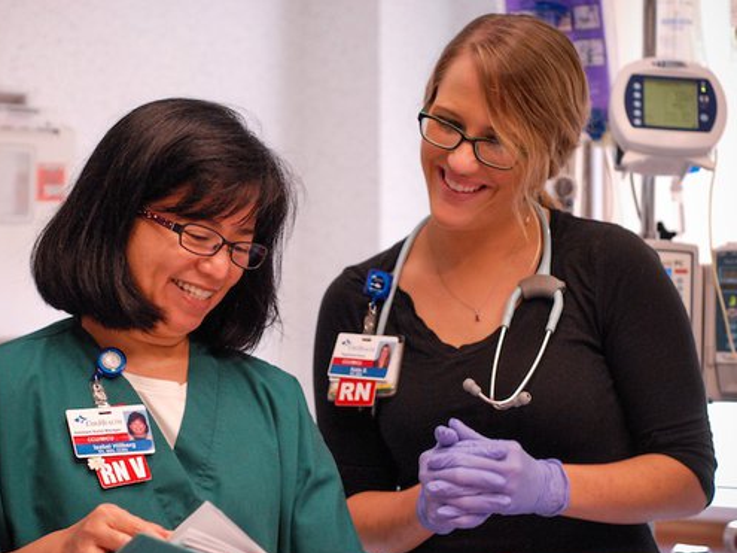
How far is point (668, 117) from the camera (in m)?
2.621
